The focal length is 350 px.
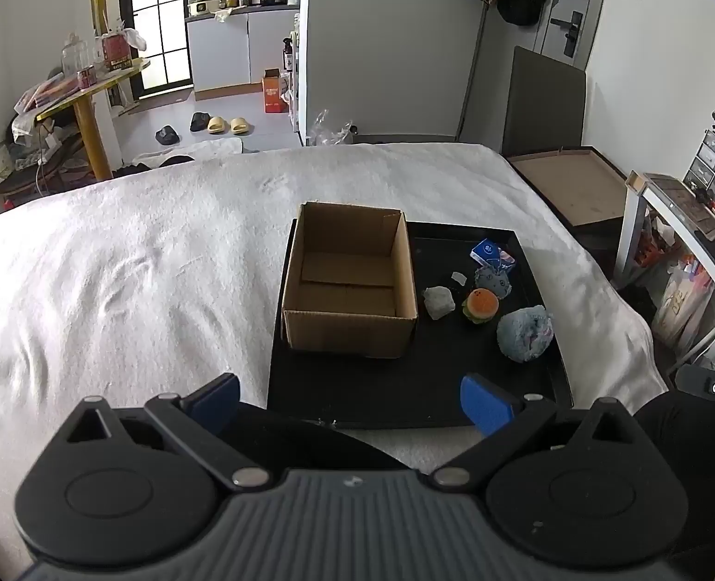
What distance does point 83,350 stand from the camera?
1.260ft

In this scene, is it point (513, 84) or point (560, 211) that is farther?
point (513, 84)

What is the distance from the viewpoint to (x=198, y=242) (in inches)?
21.55

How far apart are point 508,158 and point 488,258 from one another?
1.593ft

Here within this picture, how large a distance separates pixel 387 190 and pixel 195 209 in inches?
15.26

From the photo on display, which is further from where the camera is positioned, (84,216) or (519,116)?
(519,116)

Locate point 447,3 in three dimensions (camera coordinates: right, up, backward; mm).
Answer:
(434, 1357, -1167)

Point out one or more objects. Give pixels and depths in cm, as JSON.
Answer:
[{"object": "black tray", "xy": [356, 402], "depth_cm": 38.1}, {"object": "white blanket", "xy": [147, 273], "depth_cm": 49.5}]

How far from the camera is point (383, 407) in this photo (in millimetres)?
381

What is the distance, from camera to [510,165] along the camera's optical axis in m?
0.798

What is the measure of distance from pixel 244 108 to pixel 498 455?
8.067 feet

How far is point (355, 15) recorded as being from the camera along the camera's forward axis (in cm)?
116.6

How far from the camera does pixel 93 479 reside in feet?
0.139

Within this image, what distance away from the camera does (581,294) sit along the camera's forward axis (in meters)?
0.509

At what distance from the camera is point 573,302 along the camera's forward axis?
498mm

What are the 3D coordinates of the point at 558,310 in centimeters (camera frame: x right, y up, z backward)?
(32.5, -3.2, -48.8)

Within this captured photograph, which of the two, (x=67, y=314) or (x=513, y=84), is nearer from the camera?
(x=67, y=314)

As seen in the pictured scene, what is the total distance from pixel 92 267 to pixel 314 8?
1.355 metres
